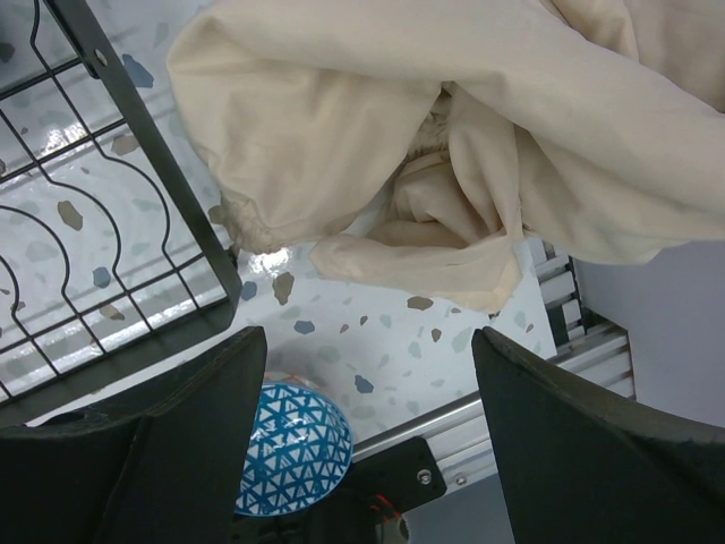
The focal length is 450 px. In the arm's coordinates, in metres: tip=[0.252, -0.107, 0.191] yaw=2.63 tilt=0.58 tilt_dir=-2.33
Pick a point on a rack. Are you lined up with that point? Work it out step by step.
Rack: at (119, 278)
Where the gripper would land: (340, 257)
Gap right in the picture: about -0.149 m
Gap up in the picture: about -0.033 m
Picture right, in the arm's axes = (cos(yaw), sin(yaw)) = (cos(2.63), sin(2.63)) = (-0.872, 0.490)
Picture up, in the arm's axes = (-sin(yaw), cos(yaw)) = (-0.490, -0.872)
Move = gap right * picture right + gap up * picture up = -0.149 * (-0.872, 0.490) + (-0.033) * (-0.490, -0.872) = (0.146, -0.044) m
Goal = tip + move = (0.252, -0.107) + (0.146, -0.044) = (0.398, -0.151) m
Length of the move = sqrt(0.146^2 + (-0.044)^2) = 0.152 m
Lined up (within 0.02 m)? 0.152 >= 0.02, so no
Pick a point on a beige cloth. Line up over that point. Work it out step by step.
Beige cloth: at (306, 96)
Where the gripper would land: (340, 257)
Gap right in the picture: about -0.015 m
Gap up in the picture: about 0.081 m
Picture right, in the arm's axes = (cos(yaw), sin(yaw)) = (cos(2.63), sin(2.63)) = (-0.872, 0.490)
Picture up, in the arm's axes = (-sin(yaw), cos(yaw)) = (-0.490, -0.872)
Move = gap right * picture right + gap up * picture up = -0.015 * (-0.872, 0.490) + 0.081 * (-0.490, -0.872) = (-0.027, -0.078) m
Goal = tip + move = (0.252, -0.107) + (-0.027, -0.078) = (0.225, -0.185) m
Length of the move = sqrt((-0.027)^2 + (-0.078)^2) = 0.083 m
Already lined up (within 0.02 m)? 0.083 >= 0.02, so no
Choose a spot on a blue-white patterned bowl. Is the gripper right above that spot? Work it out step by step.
Blue-white patterned bowl: at (300, 444)
Where the gripper would land: (340, 257)
Gap right in the picture: about -0.029 m
Gap up in the picture: about -0.179 m
Picture right, in the arm's axes = (cos(yaw), sin(yaw)) = (cos(2.63), sin(2.63)) = (-0.872, 0.490)
Picture up, in the arm's axes = (-sin(yaw), cos(yaw)) = (-0.490, -0.872)
Move = gap right * picture right + gap up * picture up = -0.029 * (-0.872, 0.490) + (-0.179) * (-0.490, -0.872) = (0.113, 0.142) m
Goal = tip + move = (0.252, -0.107) + (0.113, 0.142) = (0.365, 0.035) m
Length of the move = sqrt(0.113^2 + 0.142^2) = 0.181 m
Lined up (within 0.02 m)? 0.181 >= 0.02, so no
